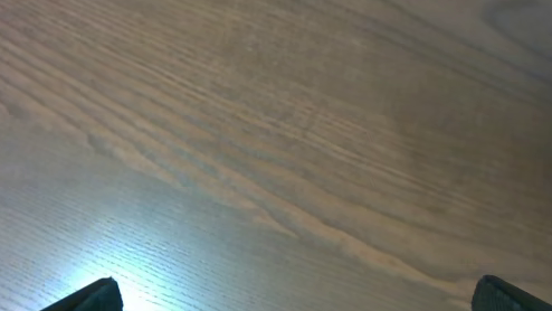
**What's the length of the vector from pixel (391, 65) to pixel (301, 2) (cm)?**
10.2 cm

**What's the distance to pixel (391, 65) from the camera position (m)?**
0.330 m

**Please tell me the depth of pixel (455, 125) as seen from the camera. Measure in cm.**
31.8 cm

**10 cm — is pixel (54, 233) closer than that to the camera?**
No

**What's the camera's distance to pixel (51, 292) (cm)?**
31.6 cm

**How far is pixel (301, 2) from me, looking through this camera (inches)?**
13.5 in

